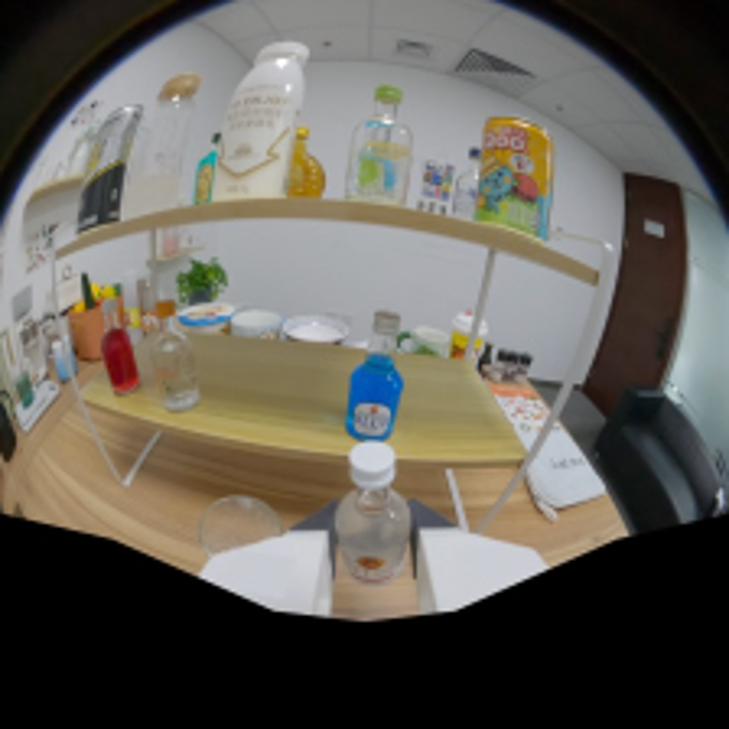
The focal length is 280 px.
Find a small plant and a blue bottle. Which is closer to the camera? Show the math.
Small plant: at (209, 278), depth ≈ 123.5 cm
Blue bottle: at (375, 385), depth ≈ 19.8 cm
Depths: 19.8 < 123.5
Closer to the camera: blue bottle
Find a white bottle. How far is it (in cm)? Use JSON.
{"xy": [369, 522], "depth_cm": 9.5}
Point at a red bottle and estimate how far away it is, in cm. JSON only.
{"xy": [125, 362], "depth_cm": 20.5}
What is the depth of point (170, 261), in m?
1.248
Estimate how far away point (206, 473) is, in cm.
33.5
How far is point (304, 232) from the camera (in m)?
1.777
